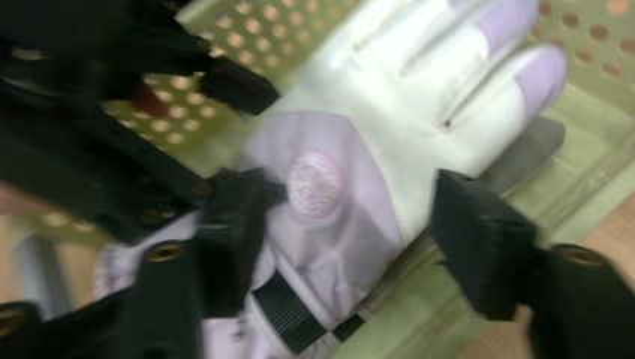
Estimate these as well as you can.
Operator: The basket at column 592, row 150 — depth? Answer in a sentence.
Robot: Seen from the camera, the basket at column 592, row 150 lies at a depth of 17.7 centimetres.
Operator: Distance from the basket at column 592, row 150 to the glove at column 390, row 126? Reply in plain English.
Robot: Straight-line distance, the glove at column 390, row 126 to the basket at column 592, row 150: 12.8 centimetres.
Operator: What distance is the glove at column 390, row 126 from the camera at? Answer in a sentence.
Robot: The distance from the camera to the glove at column 390, row 126 is 13.4 centimetres.
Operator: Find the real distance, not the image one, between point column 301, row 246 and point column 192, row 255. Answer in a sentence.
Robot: Going straight from point column 301, row 246 to point column 192, row 255 covers 7.1 centimetres.
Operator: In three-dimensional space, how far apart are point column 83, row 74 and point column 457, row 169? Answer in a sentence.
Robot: The straight-line distance between point column 83, row 74 and point column 457, row 169 is 13.6 centimetres.
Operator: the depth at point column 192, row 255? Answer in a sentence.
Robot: The z-distance from the camera to point column 192, row 255 is 6.7 centimetres.
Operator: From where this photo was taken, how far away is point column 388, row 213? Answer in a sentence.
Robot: The distance between the lens and point column 388, row 213 is 12.8 centimetres.
